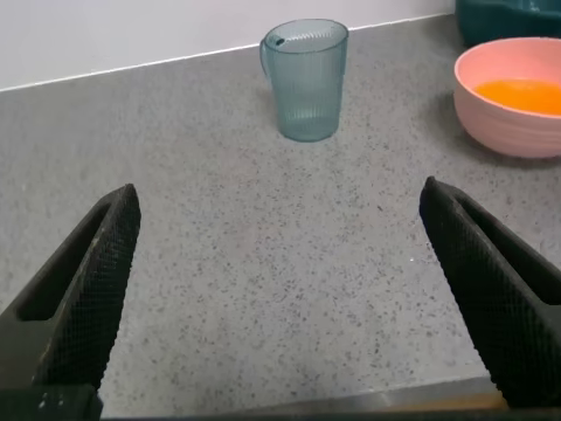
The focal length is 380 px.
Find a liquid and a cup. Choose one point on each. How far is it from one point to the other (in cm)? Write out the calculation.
Liquid: at (528, 95), depth ≈ 39.3 cm
Cup: at (307, 103), depth ≈ 39.0 cm
Gap across the image ≈ 23.3 cm
Depth gap = 39.3 - 39.0 = 0.3 cm
Straight-line distance = √(gap across the image² + depth gap²) = √(23.3² + 0.3²) = 23.3 cm
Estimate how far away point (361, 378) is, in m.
0.250
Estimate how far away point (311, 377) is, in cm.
25.5
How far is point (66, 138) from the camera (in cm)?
51.0
